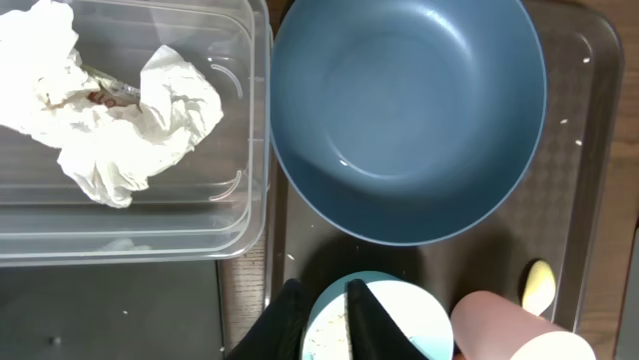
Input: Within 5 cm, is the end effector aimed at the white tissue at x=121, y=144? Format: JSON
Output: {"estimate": false}
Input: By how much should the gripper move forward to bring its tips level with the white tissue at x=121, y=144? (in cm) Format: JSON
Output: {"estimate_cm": 10.1}
